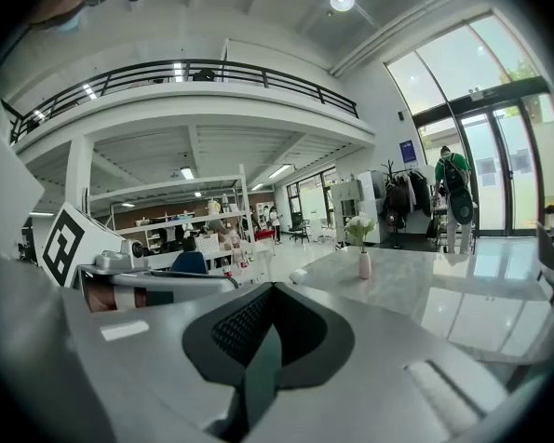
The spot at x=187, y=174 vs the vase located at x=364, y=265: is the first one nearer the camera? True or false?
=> false
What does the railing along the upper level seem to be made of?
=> It seems to be made of black painted metal.
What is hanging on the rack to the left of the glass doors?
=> Dark coats or other clothes are hanging there.
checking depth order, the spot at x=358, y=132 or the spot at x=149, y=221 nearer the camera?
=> the spot at x=149, y=221
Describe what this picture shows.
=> A fisheye view from a gripper shows a bright, two-level indoor workspace with a glossy table holding flowers, open shelving, and a few people in the background.
